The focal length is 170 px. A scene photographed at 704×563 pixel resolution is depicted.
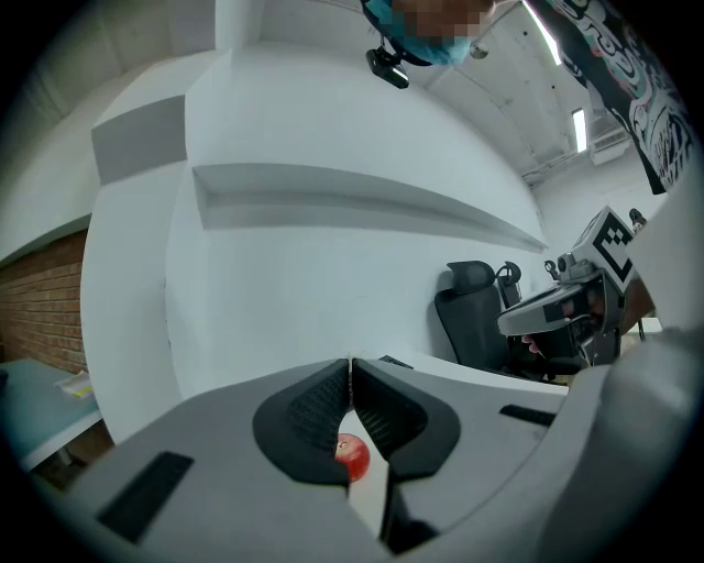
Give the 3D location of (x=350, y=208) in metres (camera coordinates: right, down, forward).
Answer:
(-0.006, -0.319, 0.703)

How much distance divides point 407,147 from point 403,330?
90.0cm

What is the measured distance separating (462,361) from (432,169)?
3.237 ft

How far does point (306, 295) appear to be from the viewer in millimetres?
594

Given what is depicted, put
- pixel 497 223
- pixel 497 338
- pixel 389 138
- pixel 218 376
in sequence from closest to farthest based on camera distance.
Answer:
pixel 218 376, pixel 389 138, pixel 497 338, pixel 497 223

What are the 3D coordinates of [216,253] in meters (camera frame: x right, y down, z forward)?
(-0.486, -0.096, 0.498)

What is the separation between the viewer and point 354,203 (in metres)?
0.71

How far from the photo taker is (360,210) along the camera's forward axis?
72.0 centimetres

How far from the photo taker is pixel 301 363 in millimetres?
552

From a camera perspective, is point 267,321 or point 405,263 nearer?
point 267,321

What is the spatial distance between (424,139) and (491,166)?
1064mm

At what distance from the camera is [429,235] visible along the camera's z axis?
85.3 centimetres

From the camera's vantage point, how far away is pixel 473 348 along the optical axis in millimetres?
711

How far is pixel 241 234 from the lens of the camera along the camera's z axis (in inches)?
21.15

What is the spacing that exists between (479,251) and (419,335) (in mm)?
818

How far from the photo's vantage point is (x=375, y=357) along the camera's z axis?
0.65 meters

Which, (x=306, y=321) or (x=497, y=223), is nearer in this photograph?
(x=306, y=321)
